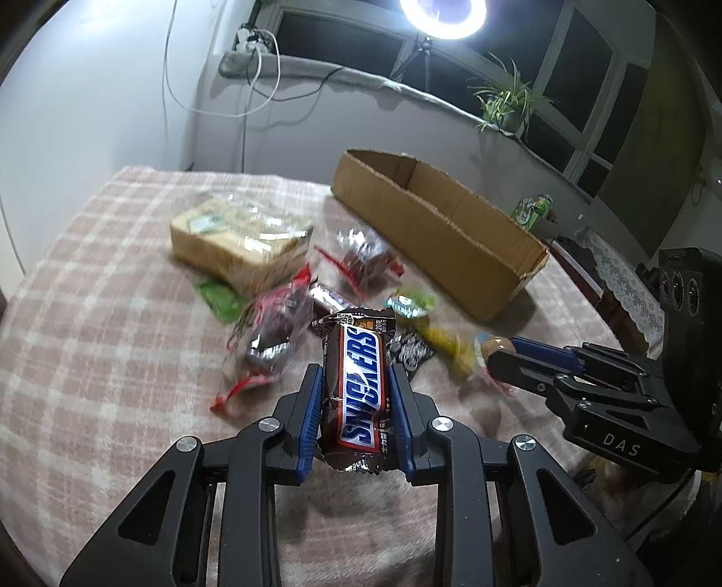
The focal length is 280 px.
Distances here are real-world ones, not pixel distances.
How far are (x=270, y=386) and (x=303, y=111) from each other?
68.7 centimetres

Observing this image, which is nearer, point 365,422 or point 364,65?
point 365,422

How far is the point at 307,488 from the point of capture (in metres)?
0.109

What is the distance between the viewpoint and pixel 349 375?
0.100 meters

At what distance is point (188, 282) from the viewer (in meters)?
0.174

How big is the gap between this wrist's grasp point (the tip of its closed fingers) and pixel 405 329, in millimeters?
79

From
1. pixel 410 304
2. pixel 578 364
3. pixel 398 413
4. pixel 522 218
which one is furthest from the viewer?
pixel 522 218

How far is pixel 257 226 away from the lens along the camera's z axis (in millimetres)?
194

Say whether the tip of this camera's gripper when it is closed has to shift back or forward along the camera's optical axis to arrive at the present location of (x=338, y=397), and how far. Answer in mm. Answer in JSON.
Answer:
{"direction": "back", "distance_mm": 35}

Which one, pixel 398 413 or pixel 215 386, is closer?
pixel 398 413

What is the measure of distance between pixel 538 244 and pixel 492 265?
0.537ft

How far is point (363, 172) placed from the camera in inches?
10.90

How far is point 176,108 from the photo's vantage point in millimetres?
379

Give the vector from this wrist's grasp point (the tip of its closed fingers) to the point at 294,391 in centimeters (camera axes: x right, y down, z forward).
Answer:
(-3.4, 1.6, 1.6)

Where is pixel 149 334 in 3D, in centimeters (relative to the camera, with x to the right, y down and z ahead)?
(-12.7, 2.1, 13.6)

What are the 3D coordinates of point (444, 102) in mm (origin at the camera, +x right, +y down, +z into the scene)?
(244, -548, 599)

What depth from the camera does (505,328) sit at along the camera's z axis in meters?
0.248

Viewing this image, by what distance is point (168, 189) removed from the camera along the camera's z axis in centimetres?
24.9

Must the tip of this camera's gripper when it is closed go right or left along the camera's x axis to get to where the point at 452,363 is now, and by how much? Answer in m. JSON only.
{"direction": "right", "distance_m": 0.071}

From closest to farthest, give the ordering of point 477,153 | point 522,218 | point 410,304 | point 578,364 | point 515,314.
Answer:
1. point 578,364
2. point 410,304
3. point 515,314
4. point 477,153
5. point 522,218

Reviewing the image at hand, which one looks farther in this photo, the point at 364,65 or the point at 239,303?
the point at 364,65

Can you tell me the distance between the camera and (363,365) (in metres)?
0.104

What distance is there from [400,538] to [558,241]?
3.896 ft

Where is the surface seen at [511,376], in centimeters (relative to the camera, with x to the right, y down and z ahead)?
(9.0, 4.4, 13.8)

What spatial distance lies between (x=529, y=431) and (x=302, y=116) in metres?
0.758

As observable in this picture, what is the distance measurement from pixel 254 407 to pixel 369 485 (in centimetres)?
7.2
